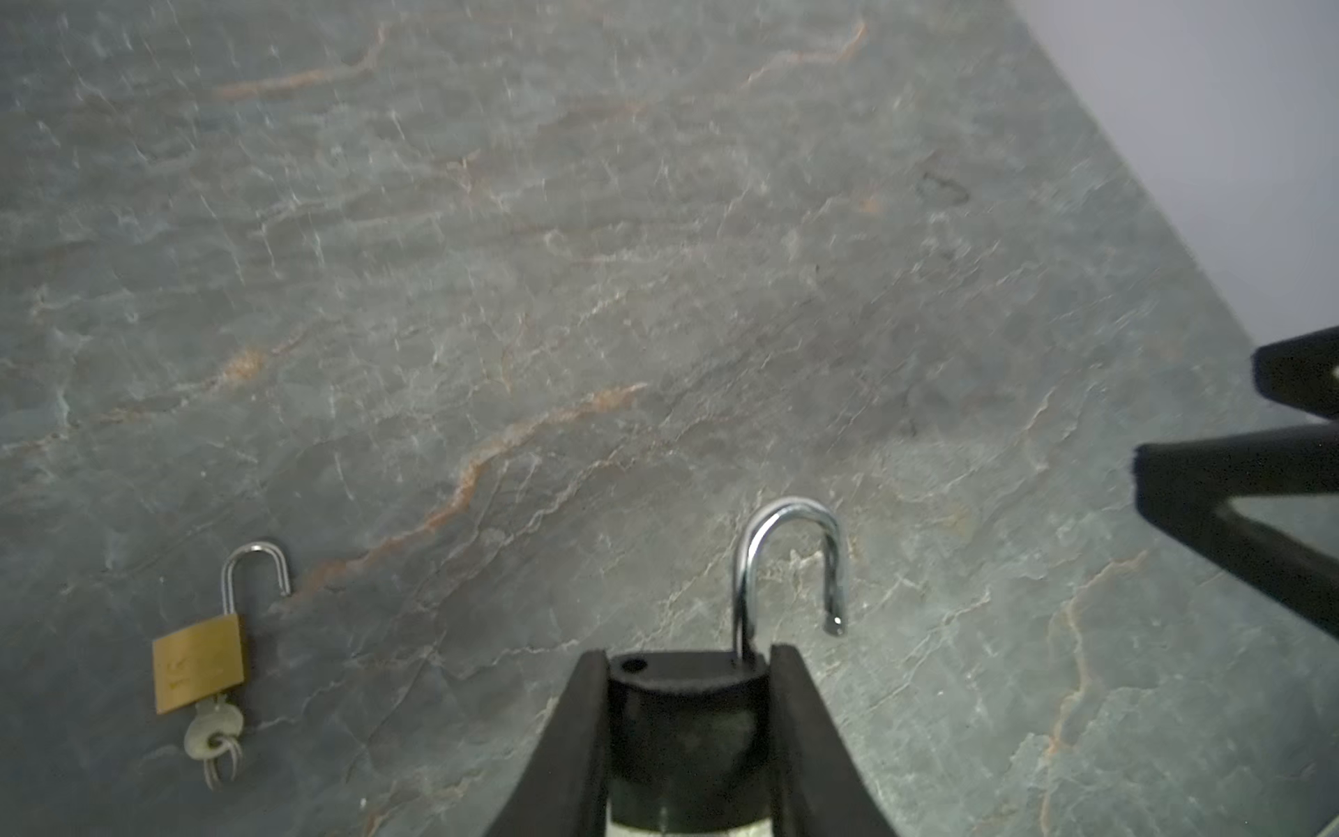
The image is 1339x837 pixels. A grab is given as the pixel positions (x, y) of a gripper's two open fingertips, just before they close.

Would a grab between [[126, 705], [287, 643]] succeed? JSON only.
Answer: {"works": true}

